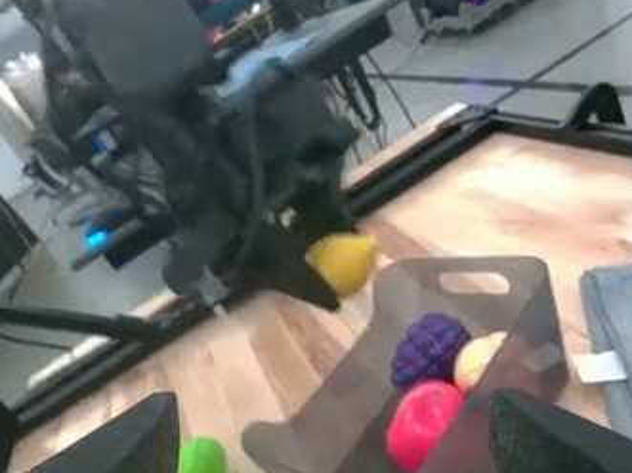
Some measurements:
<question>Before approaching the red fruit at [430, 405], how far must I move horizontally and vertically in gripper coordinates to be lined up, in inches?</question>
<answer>right by 3.2 / down by 5.2</answer>
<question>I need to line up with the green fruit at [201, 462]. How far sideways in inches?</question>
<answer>left by 2.7</answer>
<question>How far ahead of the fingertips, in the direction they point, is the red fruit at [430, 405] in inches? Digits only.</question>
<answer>9.2</answer>
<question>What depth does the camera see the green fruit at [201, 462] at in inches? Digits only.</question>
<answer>18.7</answer>
